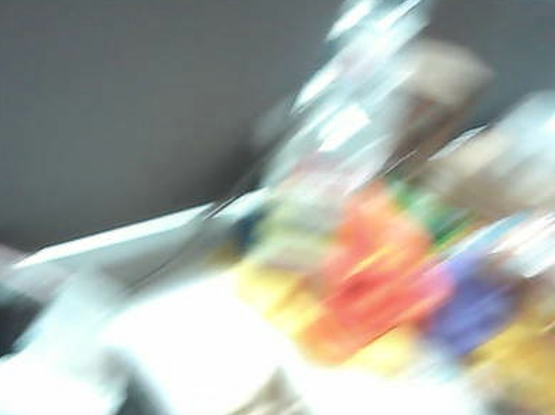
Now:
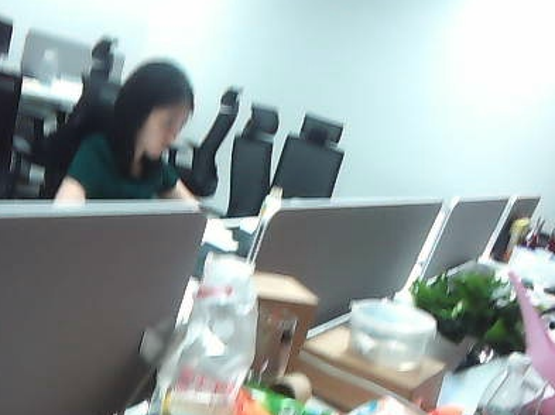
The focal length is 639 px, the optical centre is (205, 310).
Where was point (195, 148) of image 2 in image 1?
out of view
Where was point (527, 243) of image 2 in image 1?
out of view
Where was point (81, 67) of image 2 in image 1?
out of view
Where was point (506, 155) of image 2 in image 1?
out of view
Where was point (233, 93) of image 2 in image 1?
out of view
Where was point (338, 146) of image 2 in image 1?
out of view
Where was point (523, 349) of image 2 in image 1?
out of view
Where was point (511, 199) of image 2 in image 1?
out of view
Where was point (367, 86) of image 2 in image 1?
out of view
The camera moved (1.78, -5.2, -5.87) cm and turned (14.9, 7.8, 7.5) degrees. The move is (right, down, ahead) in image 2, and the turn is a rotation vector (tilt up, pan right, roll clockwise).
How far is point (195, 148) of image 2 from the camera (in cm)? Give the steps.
Match in image 1: out of view, so can't triangulate
Depth by eye ~ 484.1 cm
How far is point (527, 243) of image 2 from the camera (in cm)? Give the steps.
Match in image 1: out of view, so can't triangulate
Depth by eye ~ 347.9 cm
